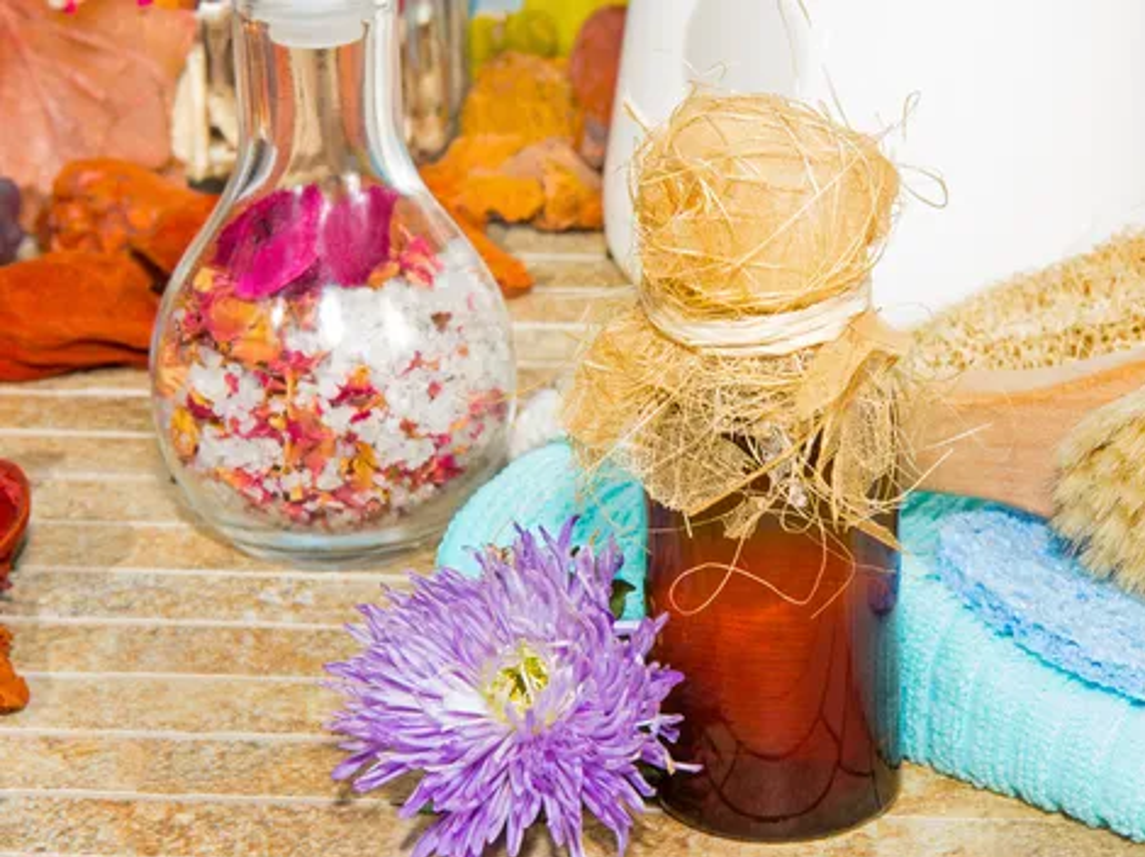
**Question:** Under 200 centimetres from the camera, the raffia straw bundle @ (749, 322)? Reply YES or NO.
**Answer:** YES

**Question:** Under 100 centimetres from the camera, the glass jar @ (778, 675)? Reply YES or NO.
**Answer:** YES

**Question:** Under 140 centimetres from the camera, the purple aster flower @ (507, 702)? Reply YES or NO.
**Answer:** YES

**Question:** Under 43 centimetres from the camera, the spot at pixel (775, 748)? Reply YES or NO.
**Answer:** NO

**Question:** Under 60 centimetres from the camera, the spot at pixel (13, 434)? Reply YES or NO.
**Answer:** NO

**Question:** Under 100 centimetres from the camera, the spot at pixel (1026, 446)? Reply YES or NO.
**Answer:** YES

